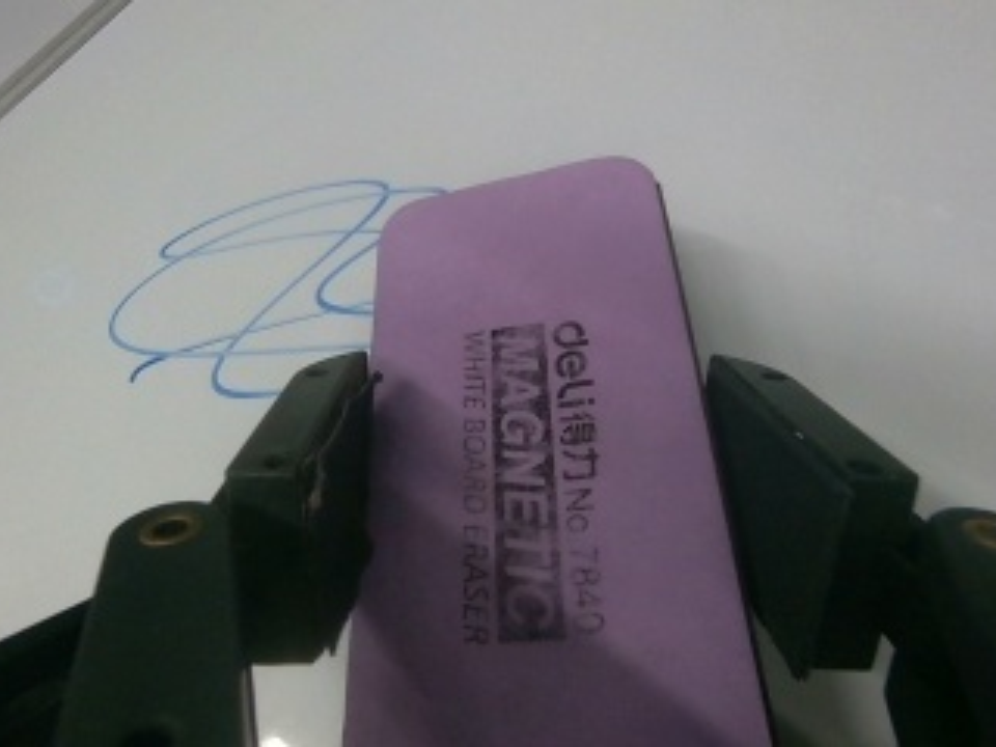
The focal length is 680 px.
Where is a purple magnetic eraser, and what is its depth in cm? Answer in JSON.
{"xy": [549, 627], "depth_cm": 7.5}
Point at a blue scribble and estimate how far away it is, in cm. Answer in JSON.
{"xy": [253, 303], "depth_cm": 16.7}
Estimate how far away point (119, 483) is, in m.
0.152
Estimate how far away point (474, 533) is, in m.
0.082
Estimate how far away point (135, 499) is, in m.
0.148
